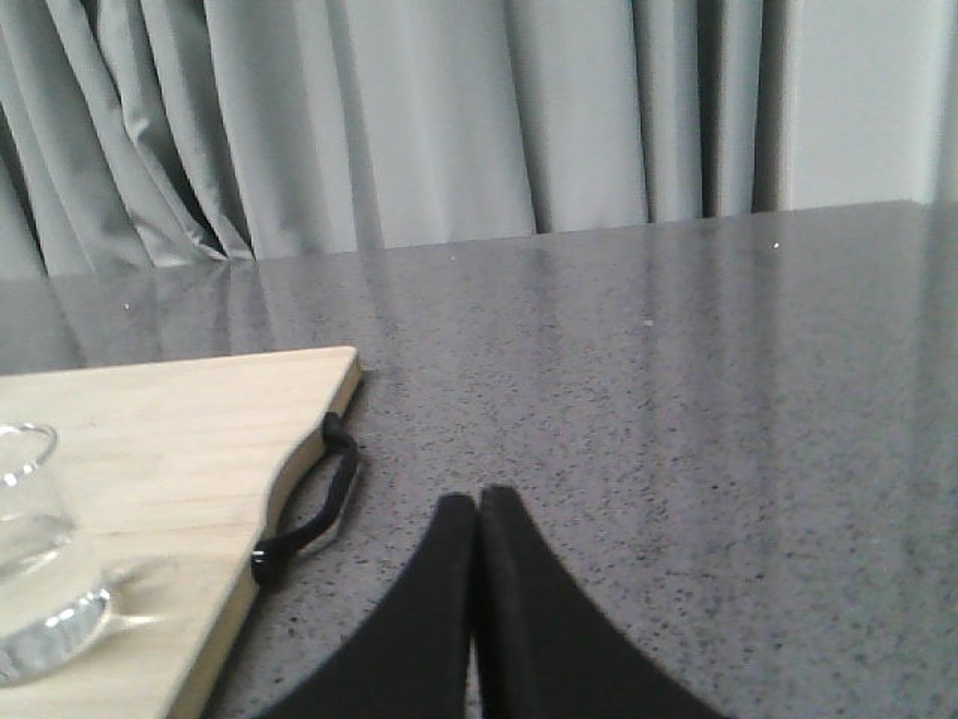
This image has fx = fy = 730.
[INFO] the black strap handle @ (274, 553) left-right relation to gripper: left
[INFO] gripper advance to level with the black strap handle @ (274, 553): 4.9 in
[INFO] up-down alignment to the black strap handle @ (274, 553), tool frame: down by 3.7 in
